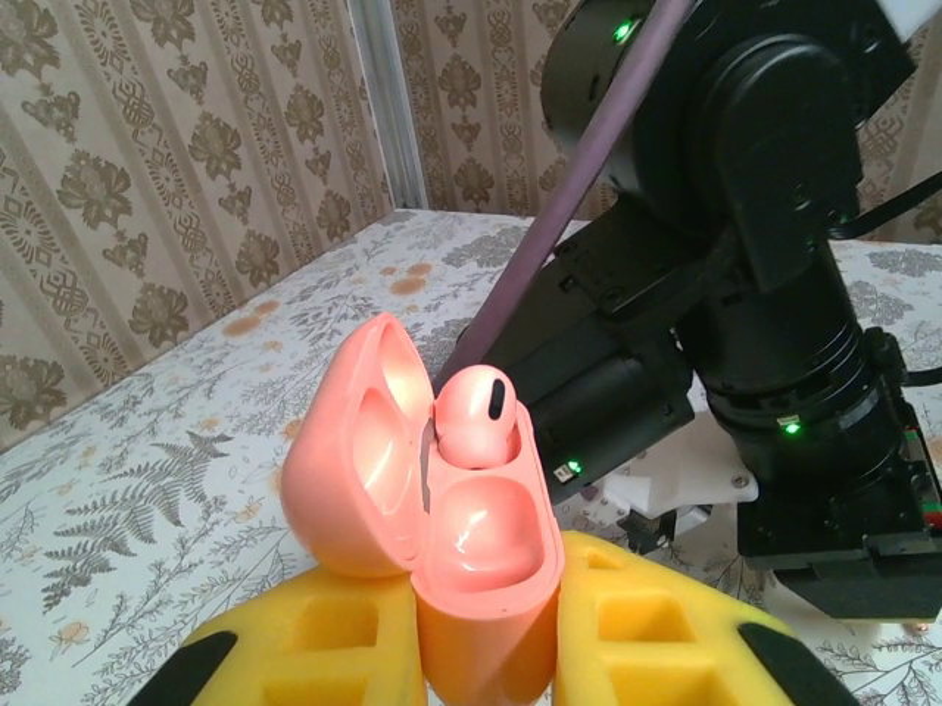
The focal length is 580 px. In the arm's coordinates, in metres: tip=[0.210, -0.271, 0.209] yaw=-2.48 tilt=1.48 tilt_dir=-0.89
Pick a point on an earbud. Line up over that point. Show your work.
Earbud: at (476, 405)
Where the gripper would land: (487, 563)
Gap right in the image ≈ 0.001 m
Gap up in the image ≈ 0.019 m
Image right, in the arm's axes = (cos(yaw), sin(yaw)) = (cos(-2.48), sin(-2.48)) = (-0.789, -0.614)
Image up, in the arm's axes = (-sin(yaw), cos(yaw)) = (0.614, -0.789)
Move = gap right × image right + gap up × image up = 0.001 × (-0.789, -0.614) + 0.019 × (0.614, -0.789) = (0.011, -0.016) m
Goal = tip + move = (0.210, -0.271) + (0.011, -0.016) = (0.221, -0.287) m
Length of the move = √(0.011² + (-0.016)²) = 0.019 m
Lined up before moving (within 0.02 m)? 0.019 < 0.02, so yes
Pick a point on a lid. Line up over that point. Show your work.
Lid: at (351, 478)
Where the gripper would land: (487, 563)
Gap right in the image ≈ -0.010 m
Gap up in the image ≈ -0.013 m, after correcting for the viewing angle (in raw pixels, the point is above the landing spot)
Image right, in the arm's axes = (cos(yaw), sin(yaw)) = (cos(-2.48), sin(-2.48)) = (-0.789, -0.614)
Image up, in the arm's axes = (-sin(yaw), cos(yaw)) = (0.614, -0.789)
Move = gap right × image right + gap up × image up = -0.010 × (-0.789, -0.614) + (-0.013) × (0.614, -0.789) = (0.000, 0.016) m
Goal = tip + move = (0.210, -0.271) + (0.000, 0.016) = (0.210, -0.255) m
Length of the move = √(0.000² + 0.016²) = 0.016 m
Lined up before moving (within 0.02 m)? 0.016 < 0.02, so yes
